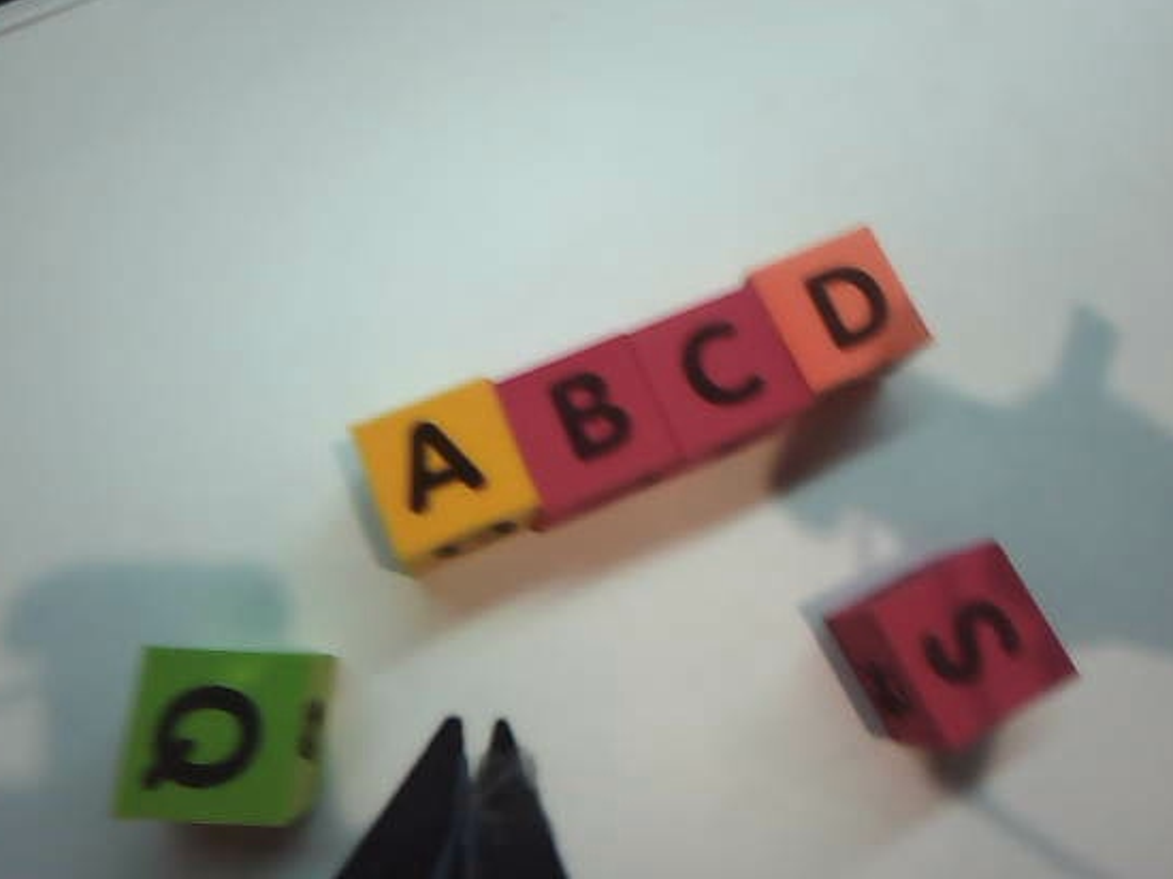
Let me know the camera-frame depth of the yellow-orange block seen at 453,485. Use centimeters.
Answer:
~32.3 cm.
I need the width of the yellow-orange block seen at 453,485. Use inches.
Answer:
~1.9 in.
